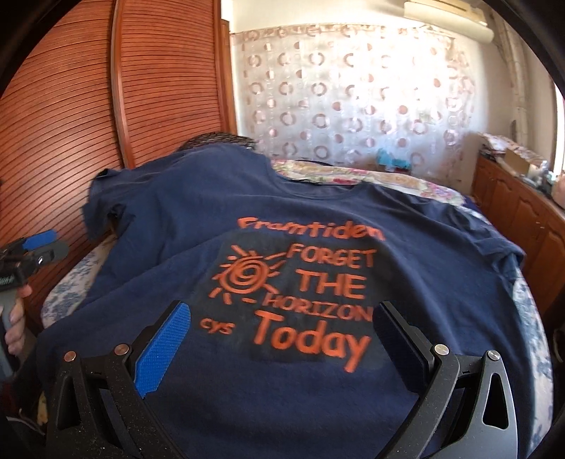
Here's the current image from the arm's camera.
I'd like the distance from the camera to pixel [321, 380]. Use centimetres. Approximately 17.9 centimetres.
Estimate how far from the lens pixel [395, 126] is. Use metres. Estimated at 1.557 metres.
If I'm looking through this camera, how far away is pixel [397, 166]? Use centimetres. It's 164.8 centimetres away.
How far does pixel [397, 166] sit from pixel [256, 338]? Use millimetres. Somewhere around 1909 millimetres.
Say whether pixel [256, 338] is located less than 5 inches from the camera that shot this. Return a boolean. False
